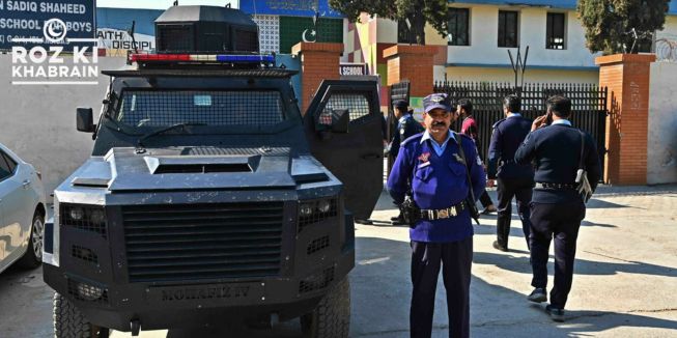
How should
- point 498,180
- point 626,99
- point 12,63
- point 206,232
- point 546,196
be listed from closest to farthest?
point 206,232
point 546,196
point 498,180
point 12,63
point 626,99

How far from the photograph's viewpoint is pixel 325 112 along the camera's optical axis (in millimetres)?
6023

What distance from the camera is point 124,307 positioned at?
149 inches

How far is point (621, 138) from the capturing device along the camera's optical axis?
13.8 metres

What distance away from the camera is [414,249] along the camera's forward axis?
4.44 metres

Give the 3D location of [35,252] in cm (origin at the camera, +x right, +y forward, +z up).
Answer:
(-328, 723, -90)

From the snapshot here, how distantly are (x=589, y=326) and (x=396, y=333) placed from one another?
1.56 metres

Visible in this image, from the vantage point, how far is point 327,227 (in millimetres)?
4137

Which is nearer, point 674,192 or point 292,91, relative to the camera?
point 292,91

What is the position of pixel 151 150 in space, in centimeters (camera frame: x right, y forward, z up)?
(-141, 503, 14)

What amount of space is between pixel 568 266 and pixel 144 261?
3.34 meters

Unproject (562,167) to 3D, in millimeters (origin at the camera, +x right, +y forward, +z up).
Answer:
(1814, 5410, 13)

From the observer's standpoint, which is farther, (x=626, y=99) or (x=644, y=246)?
(x=626, y=99)

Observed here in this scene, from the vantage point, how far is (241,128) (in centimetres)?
544

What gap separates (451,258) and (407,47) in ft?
29.9

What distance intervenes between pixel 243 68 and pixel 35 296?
2.91 meters

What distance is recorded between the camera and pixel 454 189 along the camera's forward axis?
4.29 metres

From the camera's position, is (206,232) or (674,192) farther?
(674,192)

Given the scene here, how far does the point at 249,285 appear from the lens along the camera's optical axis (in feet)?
12.9

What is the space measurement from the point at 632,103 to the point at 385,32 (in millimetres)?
15164

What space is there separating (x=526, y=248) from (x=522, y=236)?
0.75 m

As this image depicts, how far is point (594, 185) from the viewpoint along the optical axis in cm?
557

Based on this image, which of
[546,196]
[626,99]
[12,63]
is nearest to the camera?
[546,196]
